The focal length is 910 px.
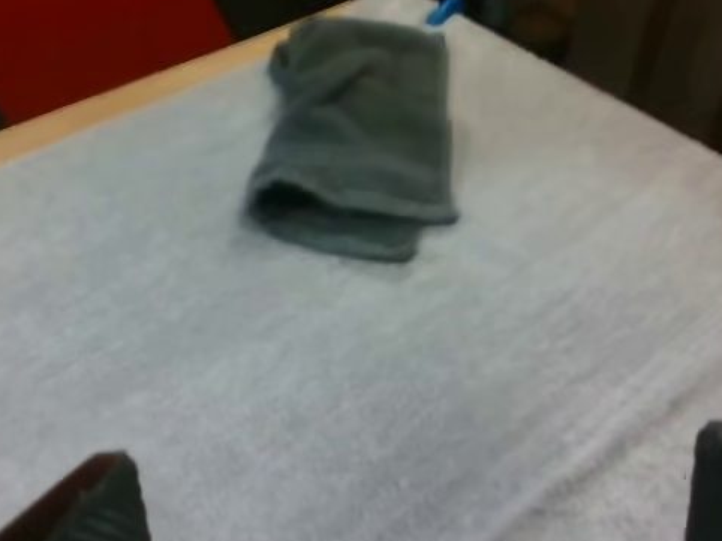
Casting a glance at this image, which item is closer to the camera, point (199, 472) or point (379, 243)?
point (199, 472)

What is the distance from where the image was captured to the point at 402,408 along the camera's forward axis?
507 millimetres

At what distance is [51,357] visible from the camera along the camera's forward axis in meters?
0.521

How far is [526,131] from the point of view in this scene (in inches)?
28.61

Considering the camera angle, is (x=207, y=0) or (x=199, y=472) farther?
(x=207, y=0)

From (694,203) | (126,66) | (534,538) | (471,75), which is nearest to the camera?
(534,538)

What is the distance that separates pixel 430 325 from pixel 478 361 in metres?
0.039

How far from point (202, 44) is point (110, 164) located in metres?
0.451

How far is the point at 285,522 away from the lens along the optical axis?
0.450 metres

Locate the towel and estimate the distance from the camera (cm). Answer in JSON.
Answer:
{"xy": [360, 144], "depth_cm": 66.5}

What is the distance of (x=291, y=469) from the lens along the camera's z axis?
47.3 centimetres

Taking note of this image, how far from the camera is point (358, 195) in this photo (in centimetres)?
62.3

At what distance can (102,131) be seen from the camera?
0.691 metres

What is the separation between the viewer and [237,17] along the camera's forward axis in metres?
1.082

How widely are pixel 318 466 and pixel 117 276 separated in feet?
0.626

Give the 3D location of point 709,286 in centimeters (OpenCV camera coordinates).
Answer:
(22.8, 1.1, 59.8)

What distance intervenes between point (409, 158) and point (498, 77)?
167mm

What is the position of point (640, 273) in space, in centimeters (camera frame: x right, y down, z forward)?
(18.5, 0.2, 60.5)
